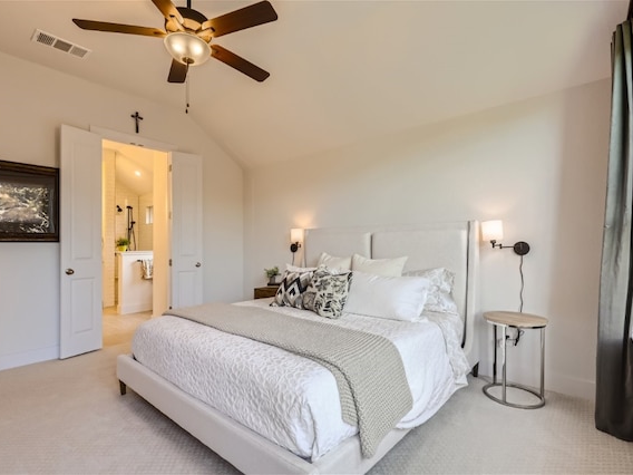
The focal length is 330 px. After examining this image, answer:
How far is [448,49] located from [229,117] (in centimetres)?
284

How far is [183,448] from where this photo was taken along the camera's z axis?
1.95 meters

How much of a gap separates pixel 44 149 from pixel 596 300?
17.6ft

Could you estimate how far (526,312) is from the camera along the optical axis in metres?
2.79

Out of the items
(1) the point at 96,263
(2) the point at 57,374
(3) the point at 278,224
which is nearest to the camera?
(2) the point at 57,374

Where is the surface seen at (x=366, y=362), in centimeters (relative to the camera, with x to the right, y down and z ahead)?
(25, 64, 168)

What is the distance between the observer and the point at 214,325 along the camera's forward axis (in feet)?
7.38

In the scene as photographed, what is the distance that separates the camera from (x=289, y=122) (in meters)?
4.06

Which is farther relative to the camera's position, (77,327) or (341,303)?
(77,327)

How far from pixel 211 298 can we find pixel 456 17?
4.44 m

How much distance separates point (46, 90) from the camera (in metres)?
3.53

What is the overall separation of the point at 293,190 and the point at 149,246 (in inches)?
155

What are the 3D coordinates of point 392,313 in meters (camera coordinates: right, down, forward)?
(0.57, 0.58, 2.49)

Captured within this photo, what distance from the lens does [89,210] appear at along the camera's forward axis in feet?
12.3

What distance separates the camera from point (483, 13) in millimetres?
2403

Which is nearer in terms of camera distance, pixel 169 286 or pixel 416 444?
pixel 416 444

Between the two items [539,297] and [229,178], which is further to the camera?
[229,178]

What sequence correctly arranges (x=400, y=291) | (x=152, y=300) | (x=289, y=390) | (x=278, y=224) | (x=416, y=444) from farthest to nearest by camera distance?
(x=152, y=300), (x=278, y=224), (x=400, y=291), (x=416, y=444), (x=289, y=390)

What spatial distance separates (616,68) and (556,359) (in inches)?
84.4

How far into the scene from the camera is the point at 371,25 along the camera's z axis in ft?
8.96

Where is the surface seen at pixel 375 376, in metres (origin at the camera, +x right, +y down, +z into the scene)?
(0.29, 0.70, 1.67)

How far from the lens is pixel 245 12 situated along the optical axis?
1957mm

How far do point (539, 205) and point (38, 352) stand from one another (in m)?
5.04
